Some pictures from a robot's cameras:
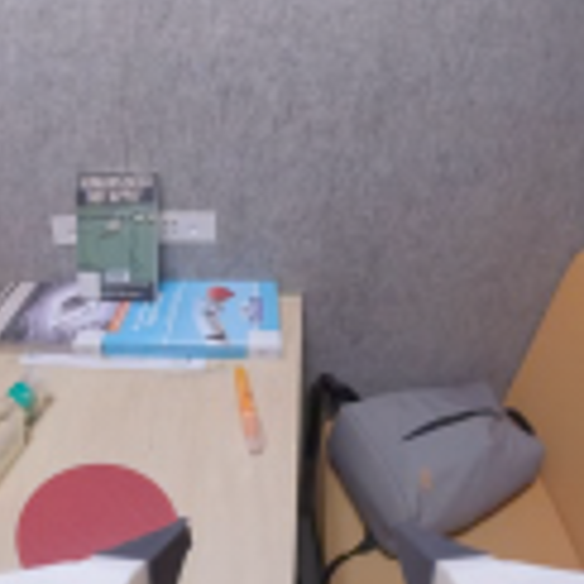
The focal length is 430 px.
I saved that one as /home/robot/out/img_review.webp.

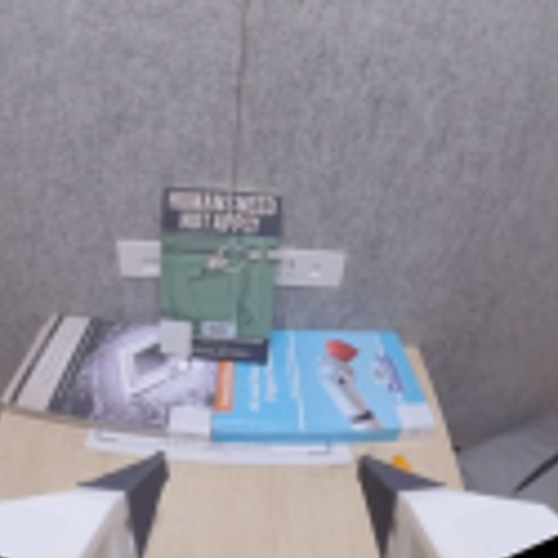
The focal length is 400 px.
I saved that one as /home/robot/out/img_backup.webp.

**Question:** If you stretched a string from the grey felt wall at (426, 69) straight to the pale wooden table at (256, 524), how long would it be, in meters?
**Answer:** 0.524 metres

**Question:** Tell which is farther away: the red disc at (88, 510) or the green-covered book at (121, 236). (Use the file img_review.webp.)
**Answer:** The green-covered book

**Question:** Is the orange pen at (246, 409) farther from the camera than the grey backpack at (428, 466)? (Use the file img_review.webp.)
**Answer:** No

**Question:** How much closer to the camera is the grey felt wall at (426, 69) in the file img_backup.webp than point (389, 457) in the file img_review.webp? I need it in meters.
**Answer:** 0.211 metres

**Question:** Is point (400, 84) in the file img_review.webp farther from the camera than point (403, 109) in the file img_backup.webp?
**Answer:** Yes

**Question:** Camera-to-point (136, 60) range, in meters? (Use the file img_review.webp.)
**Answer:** 0.528 metres

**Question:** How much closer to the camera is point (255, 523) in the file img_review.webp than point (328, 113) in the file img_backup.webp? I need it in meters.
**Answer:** 0.055 metres

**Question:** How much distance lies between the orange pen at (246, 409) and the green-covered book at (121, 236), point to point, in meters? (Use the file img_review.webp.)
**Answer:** 0.343 metres

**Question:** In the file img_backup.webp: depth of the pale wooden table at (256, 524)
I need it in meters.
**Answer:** 0.313 metres

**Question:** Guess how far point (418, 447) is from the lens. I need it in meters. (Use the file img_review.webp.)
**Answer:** 0.604 metres

